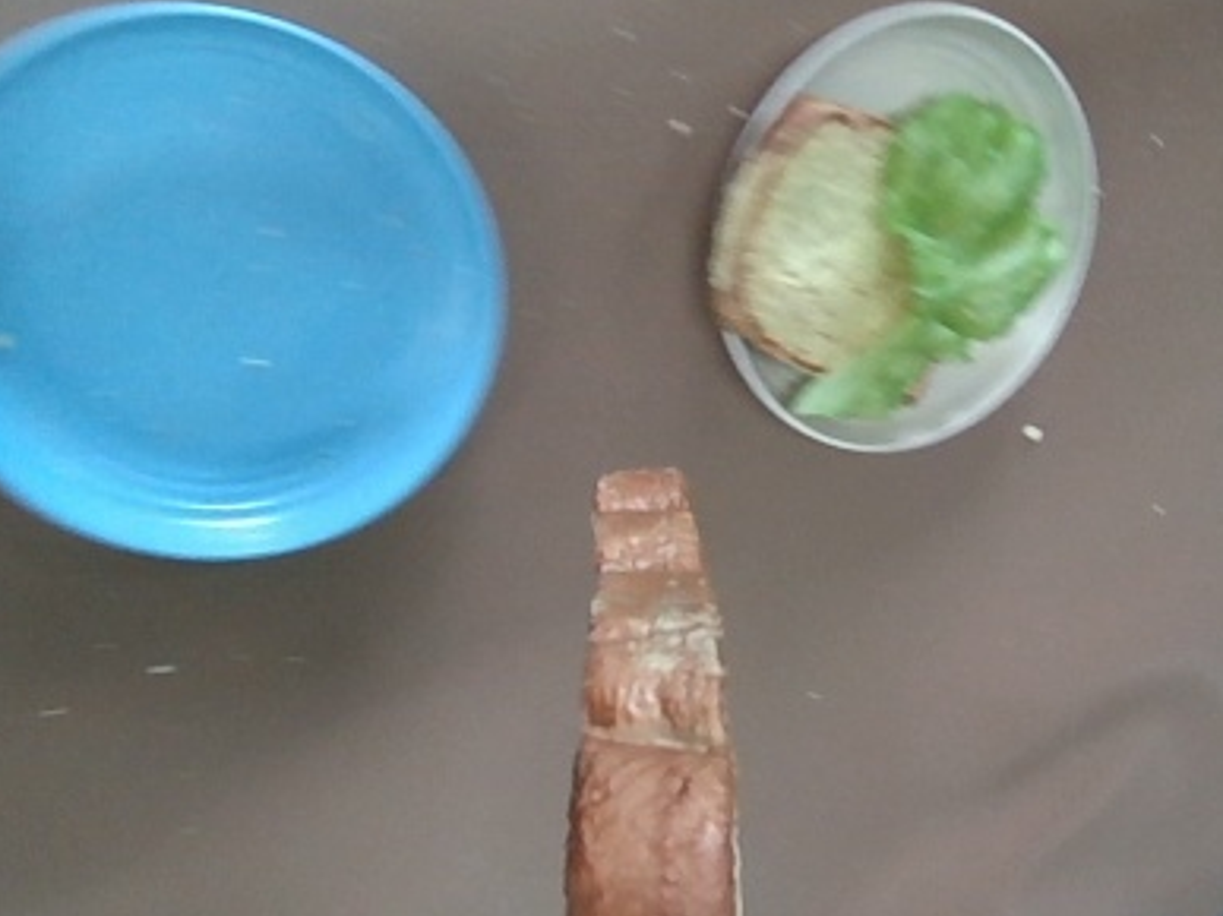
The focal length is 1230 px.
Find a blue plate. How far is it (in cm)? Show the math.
Location: (191, 263)
Opposite edges: (191, 4), (191, 557)
Apparent span = 557 - 4 = 553 px
Physical span ≈ 19.5 cm
Distance from the camera = focal length · physical span / apparent span = 1230 · 19.5 / 553 = 43.4 cm
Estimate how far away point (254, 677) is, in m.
0.526
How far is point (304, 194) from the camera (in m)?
0.446
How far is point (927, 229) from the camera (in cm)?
54.3
